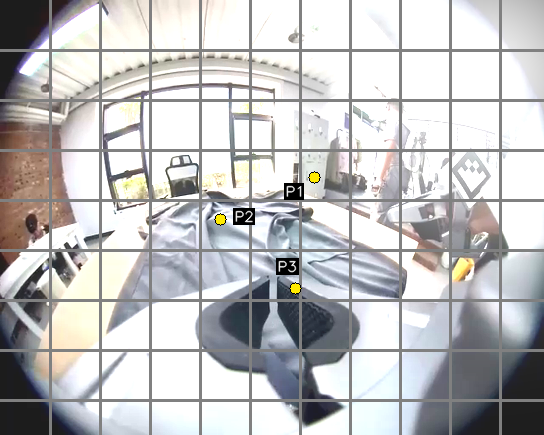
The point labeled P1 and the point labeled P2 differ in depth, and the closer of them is the point labeled P2.
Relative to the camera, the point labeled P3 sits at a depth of 8 centimetres.
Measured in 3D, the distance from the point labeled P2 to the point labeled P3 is 36 centimetres.
